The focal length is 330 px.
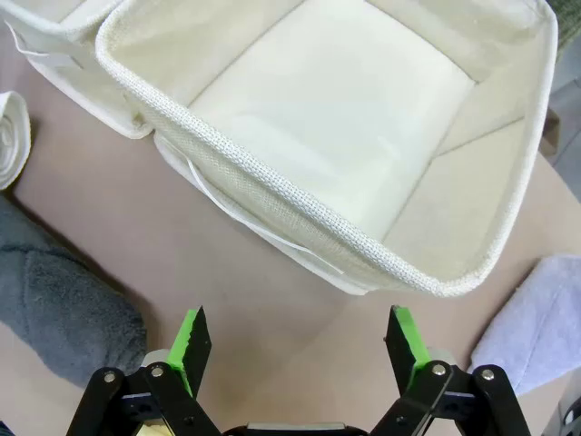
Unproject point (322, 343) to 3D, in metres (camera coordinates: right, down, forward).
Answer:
(0.025, 0.092, 0.246)

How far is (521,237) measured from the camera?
288 millimetres

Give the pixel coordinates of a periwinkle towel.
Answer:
(536, 327)

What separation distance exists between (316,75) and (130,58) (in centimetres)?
17.3

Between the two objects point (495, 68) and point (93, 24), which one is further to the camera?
point (495, 68)

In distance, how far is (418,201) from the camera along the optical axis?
0.798 feet

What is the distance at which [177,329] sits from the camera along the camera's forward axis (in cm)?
23.3

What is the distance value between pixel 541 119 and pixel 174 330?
0.286 meters

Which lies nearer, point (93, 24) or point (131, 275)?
point (93, 24)

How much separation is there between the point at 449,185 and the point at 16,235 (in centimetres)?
30.1

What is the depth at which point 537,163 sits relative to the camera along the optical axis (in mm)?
308

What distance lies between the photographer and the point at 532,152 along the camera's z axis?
0.444ft

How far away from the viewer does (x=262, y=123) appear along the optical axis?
262mm

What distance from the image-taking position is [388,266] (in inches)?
4.75

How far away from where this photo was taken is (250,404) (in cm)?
23.1

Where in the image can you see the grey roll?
(63, 300)

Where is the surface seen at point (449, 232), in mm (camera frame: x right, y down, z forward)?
(89, 3, 169)

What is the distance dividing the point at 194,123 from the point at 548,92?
20.6 centimetres

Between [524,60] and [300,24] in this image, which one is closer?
[524,60]
